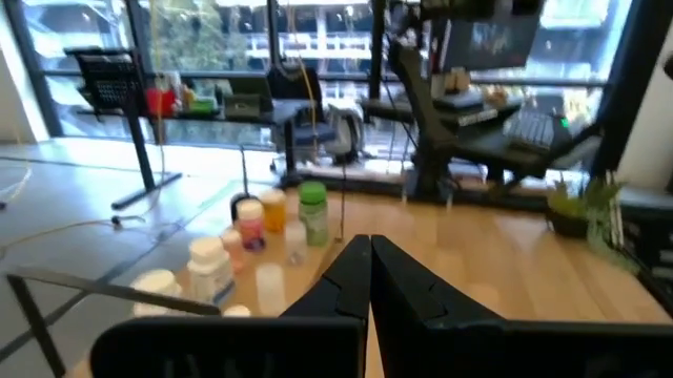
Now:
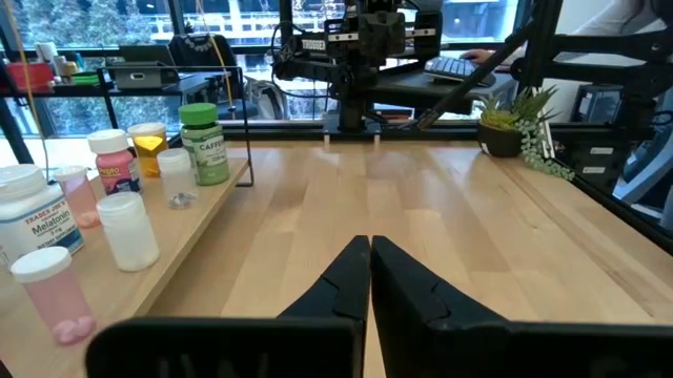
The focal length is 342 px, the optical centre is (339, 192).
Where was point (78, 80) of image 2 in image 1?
[195, 106]
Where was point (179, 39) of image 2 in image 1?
[275, 70]
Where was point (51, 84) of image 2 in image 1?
[174, 108]
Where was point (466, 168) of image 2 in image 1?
[529, 246]
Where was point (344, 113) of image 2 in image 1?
[421, 178]
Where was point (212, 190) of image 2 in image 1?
[317, 252]
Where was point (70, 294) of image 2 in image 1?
hidden
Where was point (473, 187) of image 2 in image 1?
[533, 269]
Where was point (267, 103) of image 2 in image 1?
[345, 128]
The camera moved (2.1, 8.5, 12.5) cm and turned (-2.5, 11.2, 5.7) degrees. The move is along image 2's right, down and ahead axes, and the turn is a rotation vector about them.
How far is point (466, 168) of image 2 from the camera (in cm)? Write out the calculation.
In image 1: (529, 246)
Lens distortion: small
Corrected for the turn = (529, 246) rotated by (2.5, -11.2, -5.7) degrees = (452, 213)
Parallax in y = 213 - 168 = 45 px
Pixels from centre = 213 - 192 = 21 px
Depth = (focal length * move down - pixels from centre * move ahead) / parallax = (342 * 8.5 - 21 * 12.5) / 45 = (2907 - 262.5) / 45 = 2644.5 / 45 = 58.8 cm
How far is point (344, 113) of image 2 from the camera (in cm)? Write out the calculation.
In image 1: (421, 178)
Lens distortion: small
Corrected for the turn = (421, 178) rotated by (2.5, -11.2, -5.7) degrees = (350, 159)
Parallax in y = 159 - 113 = 46 px
Pixels from centre = 159 - 192 = -33 px
Depth = (focal length * move down - pixels from centre * move ahead) / parallax = (342 * 8.5 - (-33) * 12.5) / 46 = (2907 - (-412.5)) / 46 = 3319.5 / 46 = 72.2 cm
